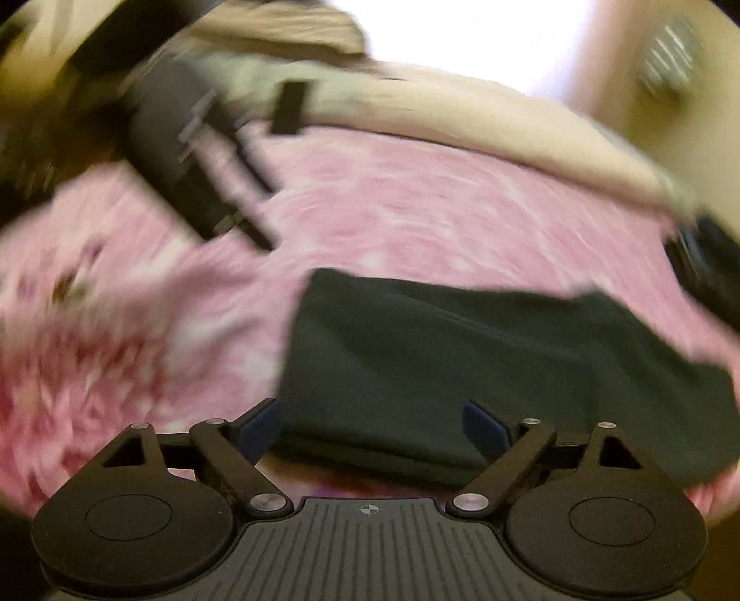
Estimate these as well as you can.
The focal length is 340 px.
What's the range from the camera to the dark garment near (x=486, y=364)? Report lengths in centimeters. A rough figure will do.
Answer: approx. 26cm
From where this photo was taken, how far away is point (x=401, y=74)? Report lengths in centimeters. A rough figure will do.
Answer: approx. 73cm
Camera-wise, point (x=547, y=79) or point (x=354, y=23), which is closer?
Answer: point (x=354, y=23)
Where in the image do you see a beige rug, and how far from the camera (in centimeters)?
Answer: I'd need a view that shows the beige rug, and this one doesn't.
